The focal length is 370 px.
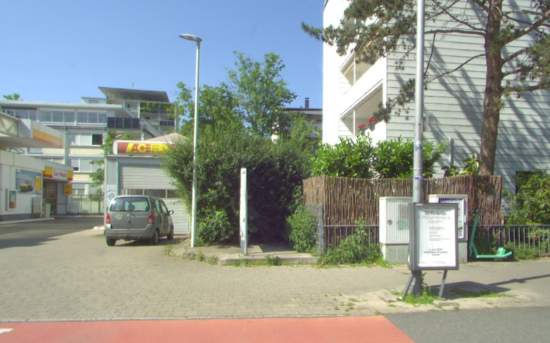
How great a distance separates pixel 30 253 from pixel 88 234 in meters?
6.42

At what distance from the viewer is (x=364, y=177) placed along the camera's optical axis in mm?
9224

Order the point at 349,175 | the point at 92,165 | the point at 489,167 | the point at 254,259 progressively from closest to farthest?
the point at 254,259 < the point at 349,175 < the point at 489,167 < the point at 92,165

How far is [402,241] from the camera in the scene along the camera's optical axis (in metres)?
7.82

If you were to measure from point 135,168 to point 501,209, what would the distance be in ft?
46.4

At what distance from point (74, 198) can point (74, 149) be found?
19.8 ft

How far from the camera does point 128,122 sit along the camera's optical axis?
139 feet

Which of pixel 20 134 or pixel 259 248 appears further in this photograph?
pixel 20 134

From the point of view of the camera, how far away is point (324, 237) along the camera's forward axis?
8.08 meters

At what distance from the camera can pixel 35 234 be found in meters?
15.8

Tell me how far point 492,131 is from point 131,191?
1696 cm

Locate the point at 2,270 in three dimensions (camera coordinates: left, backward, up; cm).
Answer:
(506, -700, -178)

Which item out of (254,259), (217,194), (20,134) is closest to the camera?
(254,259)

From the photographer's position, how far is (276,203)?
10.4 m

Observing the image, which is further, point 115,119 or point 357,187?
point 115,119

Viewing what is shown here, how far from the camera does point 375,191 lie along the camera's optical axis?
326 inches

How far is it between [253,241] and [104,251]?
413cm

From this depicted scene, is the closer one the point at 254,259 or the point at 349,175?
the point at 254,259

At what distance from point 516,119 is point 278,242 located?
11.4 m

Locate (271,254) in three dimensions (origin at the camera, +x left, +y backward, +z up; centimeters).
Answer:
(7, -840, -182)

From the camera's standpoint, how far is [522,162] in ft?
48.9

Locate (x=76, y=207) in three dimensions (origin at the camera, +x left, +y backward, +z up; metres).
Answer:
(17.49, -33.47, -3.08)

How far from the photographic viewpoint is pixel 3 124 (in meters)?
22.9
